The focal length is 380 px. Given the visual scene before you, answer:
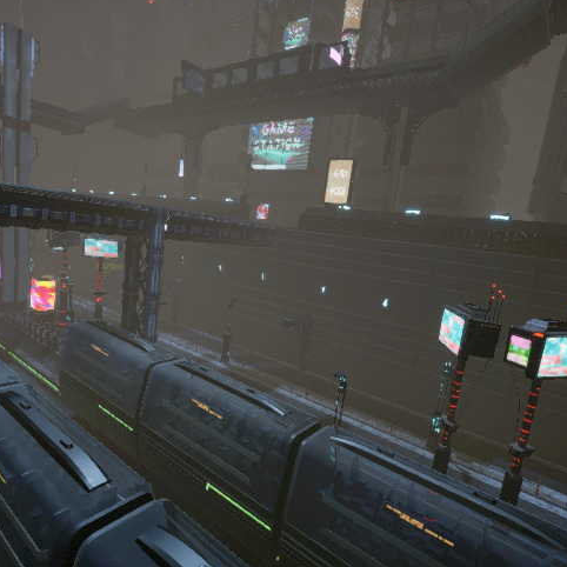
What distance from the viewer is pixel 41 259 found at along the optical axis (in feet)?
214

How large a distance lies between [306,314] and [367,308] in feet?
17.5

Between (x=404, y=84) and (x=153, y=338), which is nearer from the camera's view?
(x=153, y=338)

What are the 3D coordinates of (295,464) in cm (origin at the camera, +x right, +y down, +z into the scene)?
(40, 596, 1221)

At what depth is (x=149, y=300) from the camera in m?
24.3

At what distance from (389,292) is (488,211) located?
2542cm

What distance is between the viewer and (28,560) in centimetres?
965

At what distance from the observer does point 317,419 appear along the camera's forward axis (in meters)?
24.0

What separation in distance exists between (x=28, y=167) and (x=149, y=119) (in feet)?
50.7

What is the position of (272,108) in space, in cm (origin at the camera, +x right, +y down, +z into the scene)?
(-111, -1680, 3690)

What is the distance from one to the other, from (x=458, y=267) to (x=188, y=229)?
18.4 meters

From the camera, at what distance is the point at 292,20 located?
147 ft

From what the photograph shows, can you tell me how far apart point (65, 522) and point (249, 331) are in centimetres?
2812

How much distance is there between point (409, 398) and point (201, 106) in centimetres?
3538

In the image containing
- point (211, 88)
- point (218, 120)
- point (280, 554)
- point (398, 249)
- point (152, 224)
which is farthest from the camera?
point (218, 120)

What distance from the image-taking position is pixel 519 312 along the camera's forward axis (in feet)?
76.7

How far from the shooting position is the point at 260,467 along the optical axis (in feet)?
50.8

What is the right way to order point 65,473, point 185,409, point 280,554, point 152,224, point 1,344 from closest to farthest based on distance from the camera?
point 65,473 < point 280,554 < point 185,409 < point 152,224 < point 1,344

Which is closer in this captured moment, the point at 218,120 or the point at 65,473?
the point at 65,473

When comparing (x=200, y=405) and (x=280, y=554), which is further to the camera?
(x=200, y=405)

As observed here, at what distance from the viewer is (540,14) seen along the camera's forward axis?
2358cm

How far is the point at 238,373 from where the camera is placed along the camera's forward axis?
30.0 m

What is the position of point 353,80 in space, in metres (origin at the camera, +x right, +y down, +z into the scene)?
(5.49, -15.93, 30.29)
